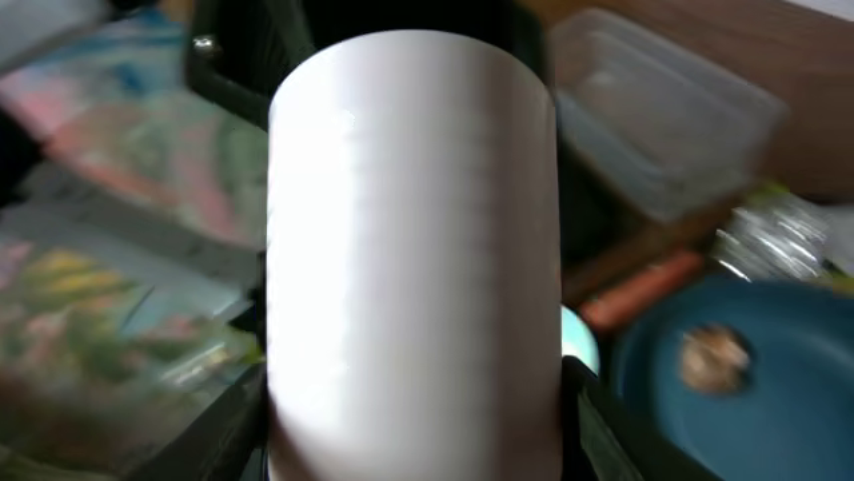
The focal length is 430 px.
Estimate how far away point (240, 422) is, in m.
0.075
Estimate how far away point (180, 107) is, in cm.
88.2
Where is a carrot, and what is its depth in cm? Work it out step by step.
Pixel: (641, 297)
Opposite edges: (589, 322), (701, 255)
Size in pixels = sqrt((701 - 589)**2 + (322 - 255)**2) = 131 px
True size ~ 13.1 cm
Distance from the camera = focal length * true size / size in pixels = 430 * 13.1 / 131 = 43.0 cm
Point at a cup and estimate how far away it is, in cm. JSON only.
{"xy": [415, 241], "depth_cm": 7.3}
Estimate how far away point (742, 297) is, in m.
0.362
